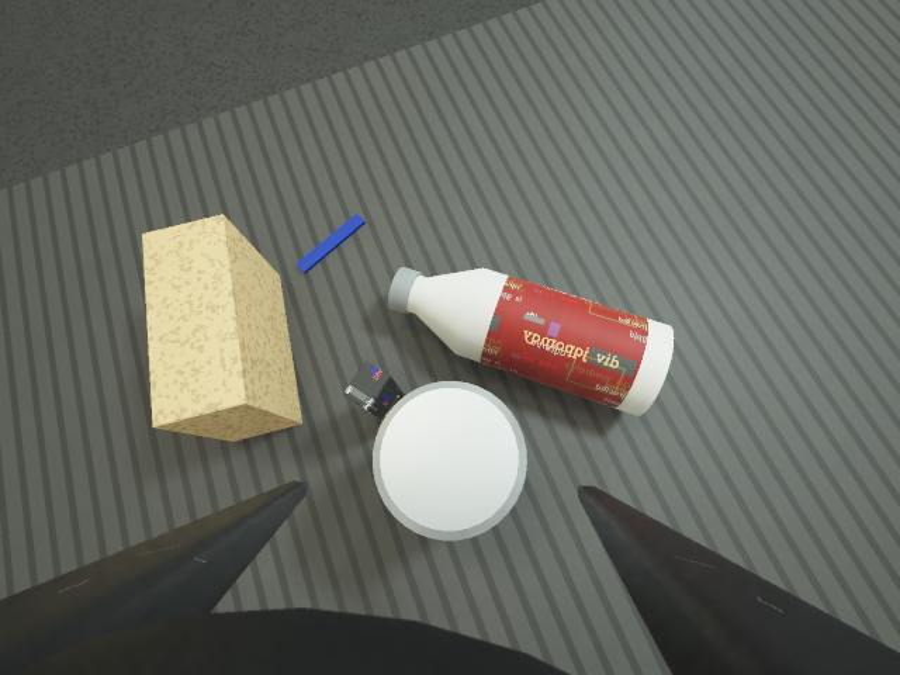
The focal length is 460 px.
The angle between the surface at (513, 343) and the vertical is 50 deg.
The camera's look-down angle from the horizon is 72 deg.
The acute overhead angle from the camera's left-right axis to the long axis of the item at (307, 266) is 44 deg.
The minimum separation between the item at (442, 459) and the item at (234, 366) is 8 centimeters.
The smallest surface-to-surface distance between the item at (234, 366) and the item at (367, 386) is 5 centimeters.
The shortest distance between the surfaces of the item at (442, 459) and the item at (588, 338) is 3 centimeters.
